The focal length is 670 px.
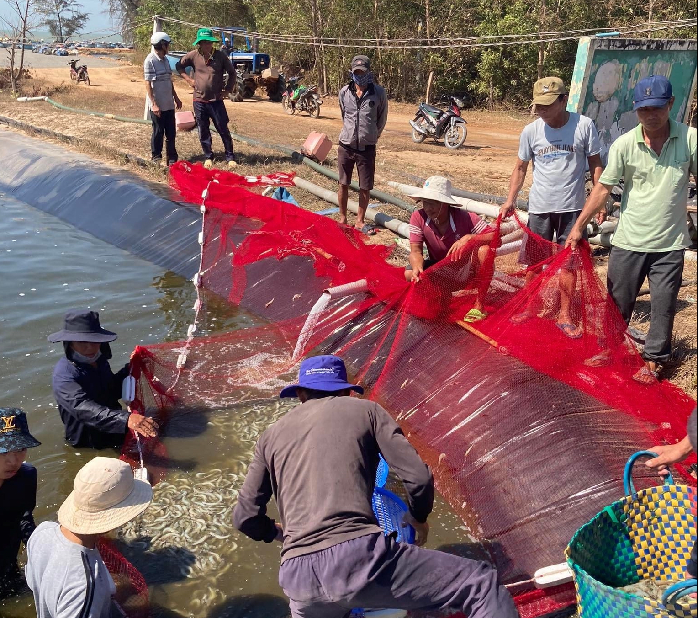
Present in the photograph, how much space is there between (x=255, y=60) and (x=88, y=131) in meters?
10.3

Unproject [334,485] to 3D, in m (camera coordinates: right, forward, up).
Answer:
(-0.06, 2.59, -0.68)

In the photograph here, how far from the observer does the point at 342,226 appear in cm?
698

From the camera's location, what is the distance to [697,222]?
286cm

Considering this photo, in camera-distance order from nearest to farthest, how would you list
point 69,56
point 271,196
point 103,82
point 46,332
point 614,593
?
point 614,593
point 46,332
point 271,196
point 103,82
point 69,56

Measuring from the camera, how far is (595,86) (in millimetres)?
7898

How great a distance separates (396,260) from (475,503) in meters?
3.65

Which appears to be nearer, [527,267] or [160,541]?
[160,541]

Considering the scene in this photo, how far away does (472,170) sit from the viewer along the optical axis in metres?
11.9

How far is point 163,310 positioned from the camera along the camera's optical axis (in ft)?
23.3

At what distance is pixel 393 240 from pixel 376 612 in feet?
18.3

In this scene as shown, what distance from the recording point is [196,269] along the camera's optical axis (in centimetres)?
795

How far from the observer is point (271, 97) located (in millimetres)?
23203

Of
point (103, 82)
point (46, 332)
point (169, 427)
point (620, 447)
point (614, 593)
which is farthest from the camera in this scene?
point (103, 82)

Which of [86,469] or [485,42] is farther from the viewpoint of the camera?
[485,42]

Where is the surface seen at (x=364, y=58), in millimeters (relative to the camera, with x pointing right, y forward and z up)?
(177, 7523, 2810)

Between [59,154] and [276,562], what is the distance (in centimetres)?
1073

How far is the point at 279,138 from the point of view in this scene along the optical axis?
1393 cm

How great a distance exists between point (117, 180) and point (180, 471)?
710cm

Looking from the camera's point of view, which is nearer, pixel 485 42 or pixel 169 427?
pixel 169 427

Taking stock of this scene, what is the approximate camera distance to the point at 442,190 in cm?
475

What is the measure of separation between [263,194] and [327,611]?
672cm

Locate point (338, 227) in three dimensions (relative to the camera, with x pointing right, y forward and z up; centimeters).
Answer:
(-11, 659, 80)
